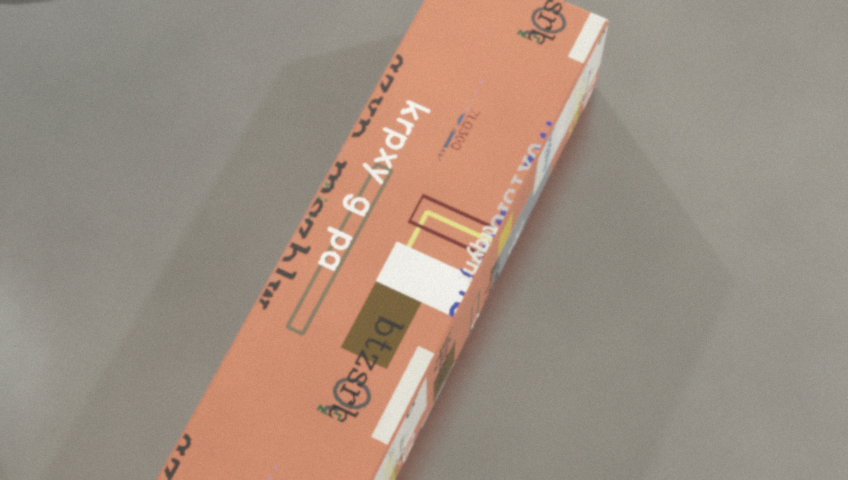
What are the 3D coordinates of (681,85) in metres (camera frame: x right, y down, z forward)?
(0.074, -0.044, 0.500)

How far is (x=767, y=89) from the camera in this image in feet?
1.640

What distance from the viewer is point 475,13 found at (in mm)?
465

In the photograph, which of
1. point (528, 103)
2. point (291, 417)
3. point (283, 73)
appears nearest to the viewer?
point (291, 417)

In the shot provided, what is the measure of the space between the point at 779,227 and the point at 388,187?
115 mm

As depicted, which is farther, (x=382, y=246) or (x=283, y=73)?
(x=283, y=73)

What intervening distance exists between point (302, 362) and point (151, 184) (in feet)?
0.291

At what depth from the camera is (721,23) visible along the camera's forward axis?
508mm

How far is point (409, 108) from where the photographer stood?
0.454 metres

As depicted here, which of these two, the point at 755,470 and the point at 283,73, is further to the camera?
the point at 283,73

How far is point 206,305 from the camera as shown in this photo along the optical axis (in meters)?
0.476

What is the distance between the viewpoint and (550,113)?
1.489ft

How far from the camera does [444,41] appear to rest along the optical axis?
462 millimetres

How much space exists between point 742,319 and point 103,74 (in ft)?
0.636

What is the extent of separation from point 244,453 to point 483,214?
0.280 ft

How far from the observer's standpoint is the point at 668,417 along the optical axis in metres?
0.464

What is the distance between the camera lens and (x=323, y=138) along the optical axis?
0.494 meters

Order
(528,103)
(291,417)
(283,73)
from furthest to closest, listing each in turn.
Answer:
(283,73), (528,103), (291,417)

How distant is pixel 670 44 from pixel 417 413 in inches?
5.50

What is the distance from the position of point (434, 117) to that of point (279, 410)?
0.088 m

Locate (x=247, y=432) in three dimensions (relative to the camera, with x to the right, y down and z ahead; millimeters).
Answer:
(-43, 47, 422)

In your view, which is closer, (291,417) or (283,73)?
(291,417)

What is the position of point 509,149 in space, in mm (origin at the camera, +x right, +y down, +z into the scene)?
(22, -23, 450)
